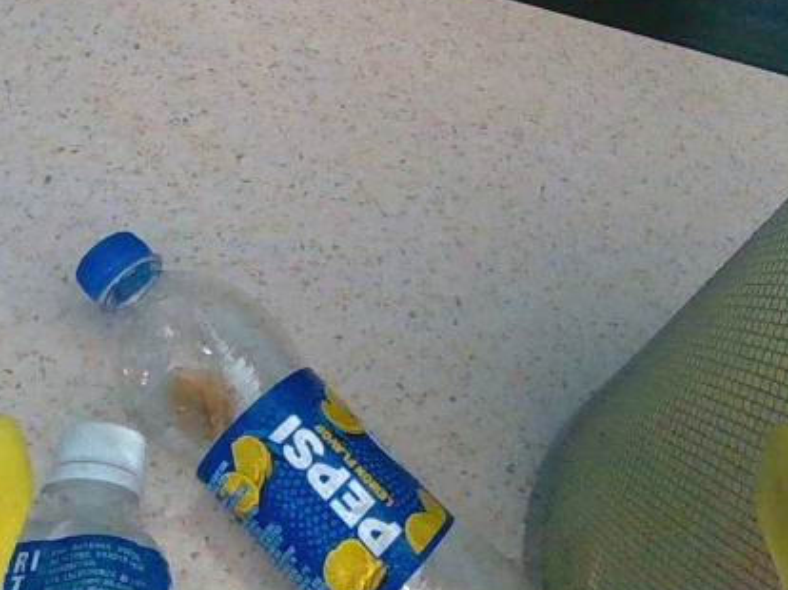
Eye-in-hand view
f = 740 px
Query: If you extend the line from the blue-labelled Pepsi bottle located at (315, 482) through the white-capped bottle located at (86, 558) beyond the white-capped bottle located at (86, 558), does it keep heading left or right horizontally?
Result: left
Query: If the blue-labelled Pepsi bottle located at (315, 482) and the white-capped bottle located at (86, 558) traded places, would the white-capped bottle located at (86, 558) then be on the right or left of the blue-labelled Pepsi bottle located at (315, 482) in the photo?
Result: right
